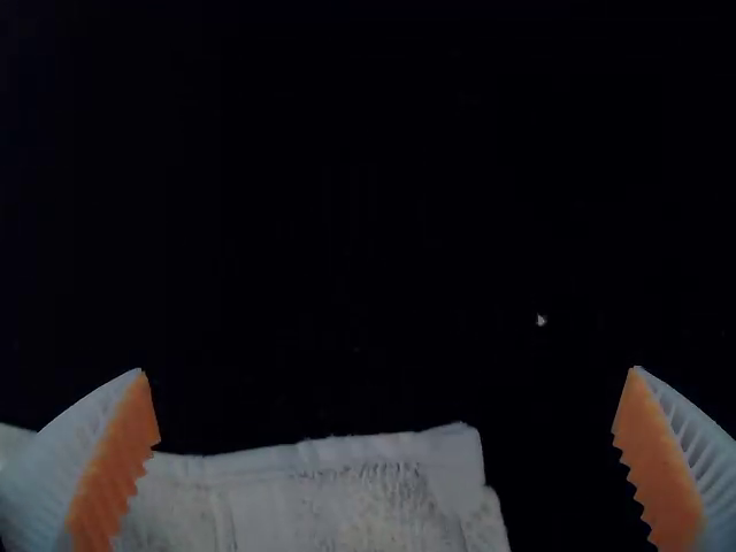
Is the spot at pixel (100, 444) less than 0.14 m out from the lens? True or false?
true
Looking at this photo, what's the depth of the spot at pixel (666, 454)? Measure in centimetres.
9.7 cm
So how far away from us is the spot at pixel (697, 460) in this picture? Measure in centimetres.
9.2 cm
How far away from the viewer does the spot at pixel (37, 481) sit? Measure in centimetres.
8.5 cm
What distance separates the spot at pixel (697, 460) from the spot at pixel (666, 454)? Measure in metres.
0.007 m
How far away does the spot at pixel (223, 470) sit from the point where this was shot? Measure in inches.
6.8 in
